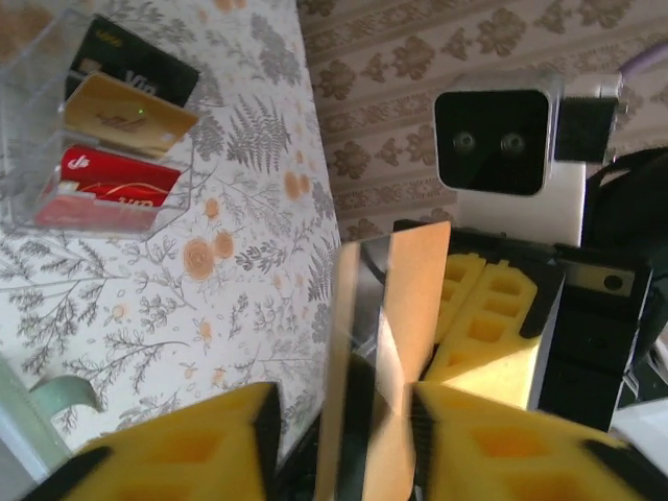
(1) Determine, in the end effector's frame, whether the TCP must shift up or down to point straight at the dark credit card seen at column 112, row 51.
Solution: up
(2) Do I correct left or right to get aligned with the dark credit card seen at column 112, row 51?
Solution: left
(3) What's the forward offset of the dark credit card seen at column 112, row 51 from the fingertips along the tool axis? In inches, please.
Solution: 7.9 inches
